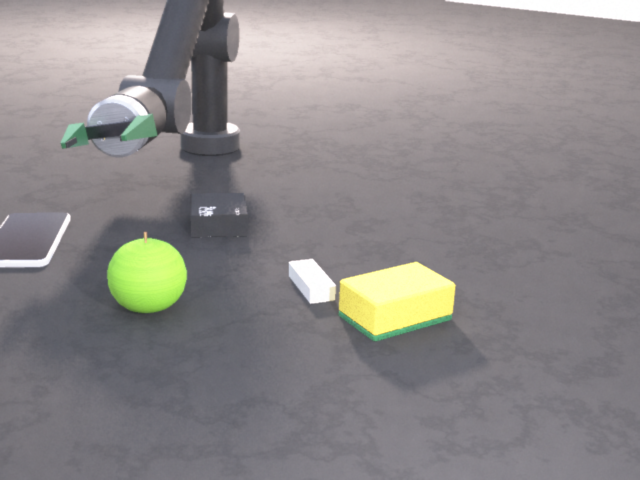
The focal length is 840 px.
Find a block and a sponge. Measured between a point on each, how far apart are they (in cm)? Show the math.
Block: pixel (312, 281), depth ≈ 87.8 cm
Sponge: pixel (396, 301), depth ≈ 79.2 cm
Offset across the image ≈ 8.2 cm
Depth offset = 87.8 − 79.2 = 8.6 cm
Total distance = √(offset across the image² + depth offset²) = √(8.2² + 8.6²) = 11.9 cm
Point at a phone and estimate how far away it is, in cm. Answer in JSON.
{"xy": [30, 238], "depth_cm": 98.4}
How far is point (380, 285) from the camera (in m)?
0.819
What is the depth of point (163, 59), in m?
1.156
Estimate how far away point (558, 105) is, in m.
1.802
